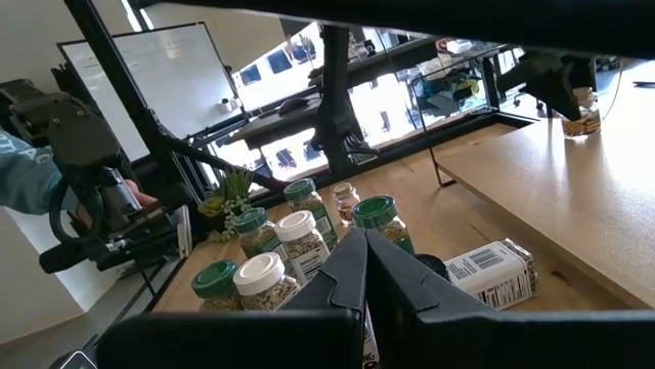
Input: What distance is the green-lidded jar located at <376, 210> from the camera at, in centimetres?
Output: 31.3
Input: Is the white-capped seasoning jar located at <299, 235> less than 50 centimeters from the gripper's fingertips?
Output: yes
Input: Which way should I jog the tool to line it up with the green-lidded jar located at <376, 210>, left or right?
Output: right
